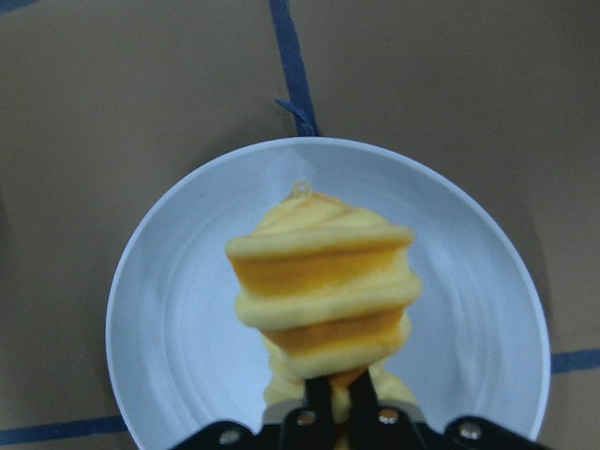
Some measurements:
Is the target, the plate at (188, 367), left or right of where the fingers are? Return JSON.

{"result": "left"}

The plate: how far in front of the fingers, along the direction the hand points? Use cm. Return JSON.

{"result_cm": 7.1}

